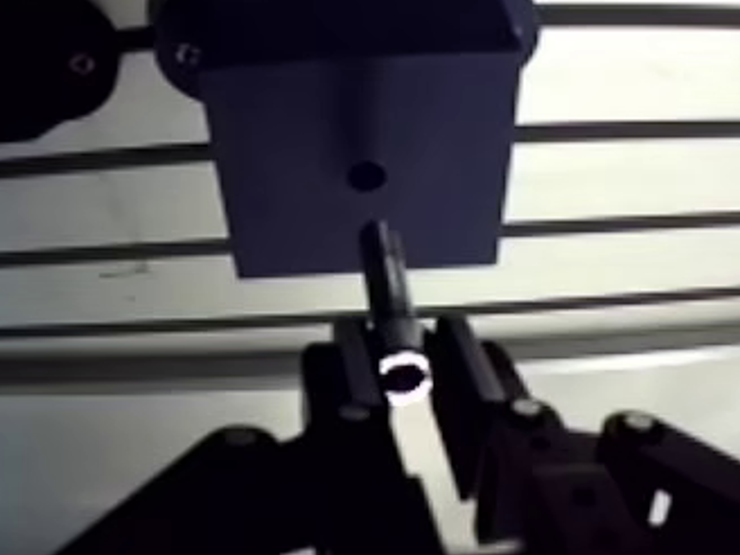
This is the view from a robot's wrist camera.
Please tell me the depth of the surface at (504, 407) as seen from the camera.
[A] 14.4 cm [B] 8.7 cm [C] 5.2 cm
[A]
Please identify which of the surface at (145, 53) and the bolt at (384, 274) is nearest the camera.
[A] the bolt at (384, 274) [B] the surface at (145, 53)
[A]
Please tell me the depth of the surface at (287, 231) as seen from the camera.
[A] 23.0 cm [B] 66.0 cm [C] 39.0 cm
[A]
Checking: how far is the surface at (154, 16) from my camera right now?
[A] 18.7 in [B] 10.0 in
[B]
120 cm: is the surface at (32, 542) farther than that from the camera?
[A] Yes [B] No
[B]
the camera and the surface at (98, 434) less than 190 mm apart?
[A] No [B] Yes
[A]
